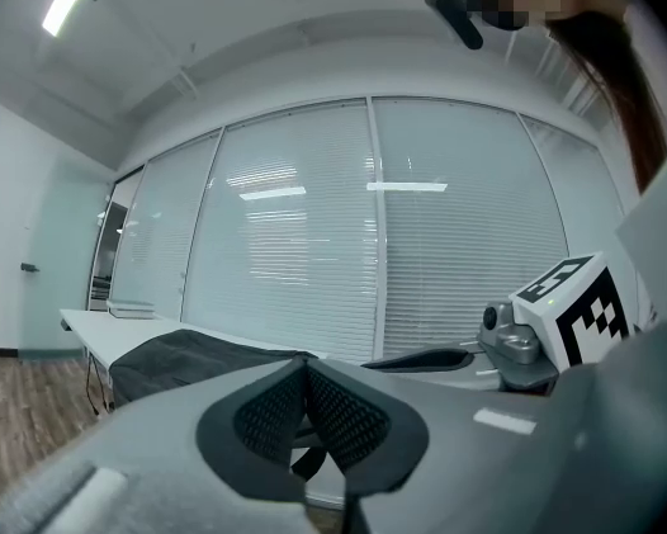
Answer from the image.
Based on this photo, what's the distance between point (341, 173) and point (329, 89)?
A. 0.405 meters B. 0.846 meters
B. 0.846 meters
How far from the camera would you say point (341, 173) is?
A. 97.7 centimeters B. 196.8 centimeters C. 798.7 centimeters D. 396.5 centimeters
A. 97.7 centimeters
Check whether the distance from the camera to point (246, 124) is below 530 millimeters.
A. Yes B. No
B. No
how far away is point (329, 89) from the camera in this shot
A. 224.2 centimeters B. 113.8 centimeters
B. 113.8 centimeters
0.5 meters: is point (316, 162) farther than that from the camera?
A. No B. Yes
B. Yes
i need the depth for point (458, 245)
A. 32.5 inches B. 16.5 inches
A. 32.5 inches
